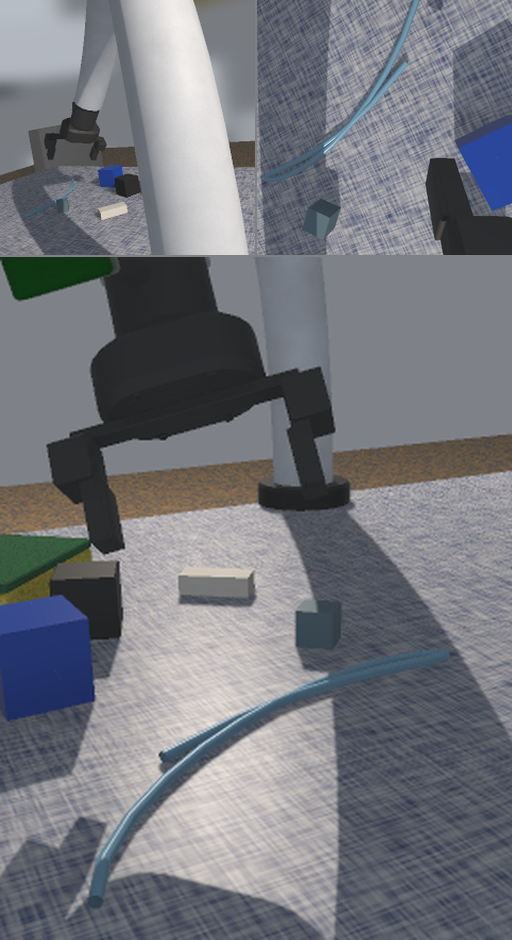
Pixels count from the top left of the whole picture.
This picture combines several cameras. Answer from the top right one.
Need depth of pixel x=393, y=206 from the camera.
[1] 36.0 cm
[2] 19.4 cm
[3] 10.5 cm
[2] 19.4 cm
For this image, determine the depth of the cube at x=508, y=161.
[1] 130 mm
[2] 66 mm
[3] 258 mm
[1] 130 mm
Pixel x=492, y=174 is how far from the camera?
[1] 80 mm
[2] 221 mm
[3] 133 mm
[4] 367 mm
[3] 133 mm
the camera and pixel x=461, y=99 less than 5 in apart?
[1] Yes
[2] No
[2] No
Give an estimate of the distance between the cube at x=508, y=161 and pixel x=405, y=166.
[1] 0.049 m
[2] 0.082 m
[2] 0.082 m
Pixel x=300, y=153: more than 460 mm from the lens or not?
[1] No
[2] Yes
[1] No
